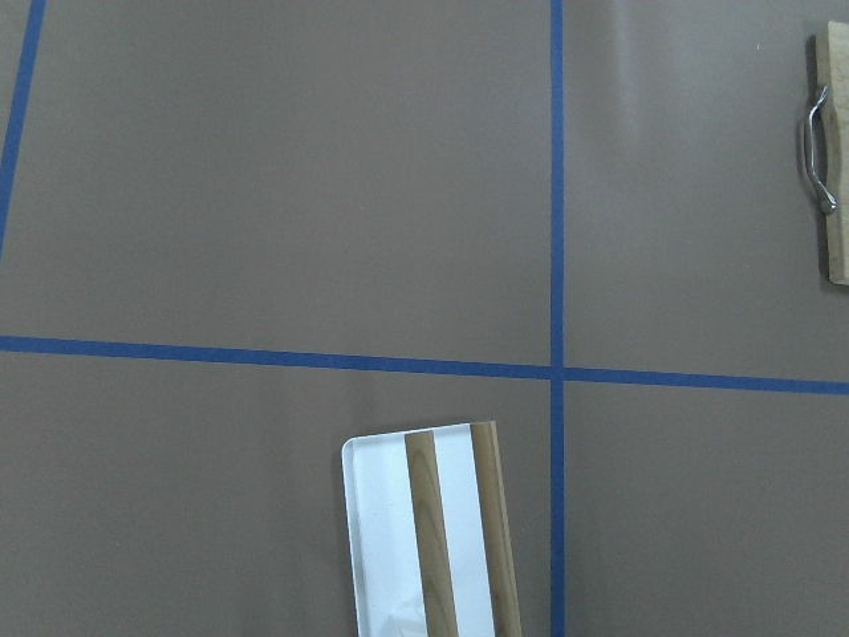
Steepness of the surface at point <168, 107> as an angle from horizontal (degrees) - 0°
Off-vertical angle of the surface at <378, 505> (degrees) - 88°
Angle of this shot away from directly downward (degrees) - 14°
